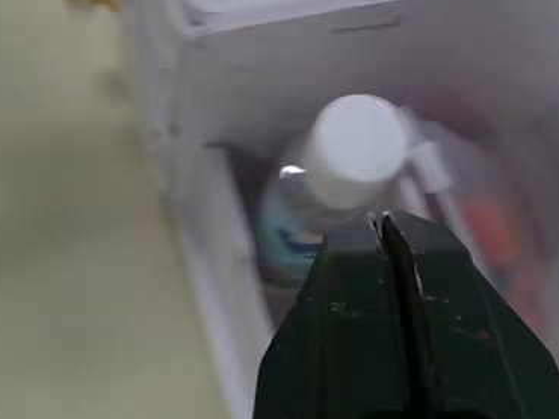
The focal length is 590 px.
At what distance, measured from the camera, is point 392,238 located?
8.3 cm

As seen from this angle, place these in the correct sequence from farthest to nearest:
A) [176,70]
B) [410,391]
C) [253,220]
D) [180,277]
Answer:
[180,277] > [253,220] > [176,70] > [410,391]

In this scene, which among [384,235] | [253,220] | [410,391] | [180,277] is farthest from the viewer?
[180,277]

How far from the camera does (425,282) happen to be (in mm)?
69

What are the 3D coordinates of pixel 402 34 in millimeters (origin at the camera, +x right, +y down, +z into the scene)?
(33, -47, 156)

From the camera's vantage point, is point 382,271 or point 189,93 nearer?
point 382,271

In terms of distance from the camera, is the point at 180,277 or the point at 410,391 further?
the point at 180,277

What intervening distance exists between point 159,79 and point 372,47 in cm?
6.2

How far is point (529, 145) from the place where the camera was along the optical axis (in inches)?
10.78

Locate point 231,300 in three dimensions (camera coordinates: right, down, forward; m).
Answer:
(-0.014, 0.028, 0.189)

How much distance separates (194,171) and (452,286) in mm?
139

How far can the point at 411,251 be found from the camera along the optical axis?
7.4 centimetres

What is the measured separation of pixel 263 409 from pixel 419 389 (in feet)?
0.05

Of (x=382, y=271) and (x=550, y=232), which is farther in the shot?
(x=550, y=232)

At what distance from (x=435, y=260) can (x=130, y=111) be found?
0.20 metres

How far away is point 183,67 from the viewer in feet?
0.48

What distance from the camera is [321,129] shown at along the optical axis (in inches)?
5.46

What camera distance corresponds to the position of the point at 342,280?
0.07 m

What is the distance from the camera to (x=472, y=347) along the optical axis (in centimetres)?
6.1

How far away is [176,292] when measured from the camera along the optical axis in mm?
234

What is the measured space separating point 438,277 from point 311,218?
91 millimetres

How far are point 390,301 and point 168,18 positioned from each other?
105 mm

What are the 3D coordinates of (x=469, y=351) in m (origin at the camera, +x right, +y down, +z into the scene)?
(0.020, 0.015, 0.061)
